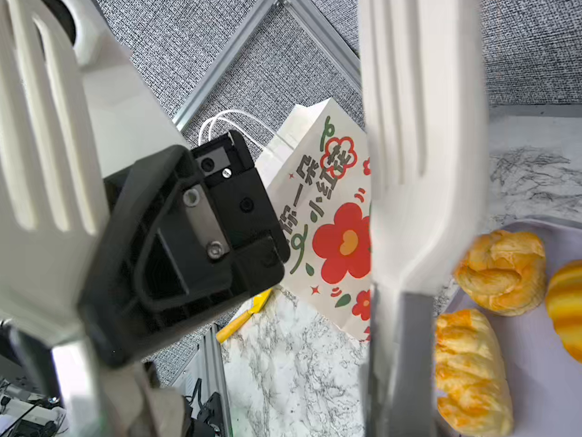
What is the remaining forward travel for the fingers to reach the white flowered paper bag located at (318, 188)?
I'd say 30.2 centimeters.

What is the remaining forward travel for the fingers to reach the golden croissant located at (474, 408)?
I'd say 11.8 centimeters.

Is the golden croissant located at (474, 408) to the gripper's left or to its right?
Right, no doubt.

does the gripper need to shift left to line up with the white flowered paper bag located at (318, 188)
No.

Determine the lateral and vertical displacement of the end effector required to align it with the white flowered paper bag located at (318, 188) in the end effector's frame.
It's 6.1 centimeters right and 7.5 centimeters down.

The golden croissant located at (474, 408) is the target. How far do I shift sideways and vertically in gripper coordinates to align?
Shift 18.8 centimeters right and 19.9 centimeters down.

